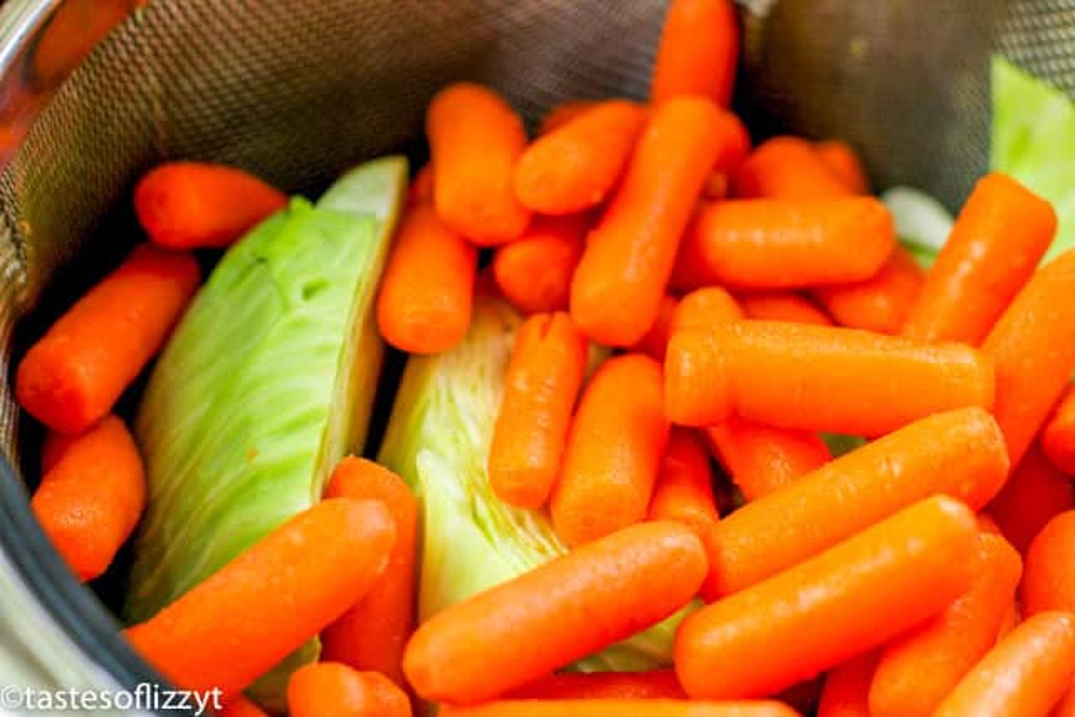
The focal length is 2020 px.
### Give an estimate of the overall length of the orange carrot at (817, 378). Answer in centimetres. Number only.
5.6

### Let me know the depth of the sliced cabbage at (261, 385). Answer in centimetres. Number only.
37.0

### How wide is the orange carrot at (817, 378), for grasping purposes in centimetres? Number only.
1.7

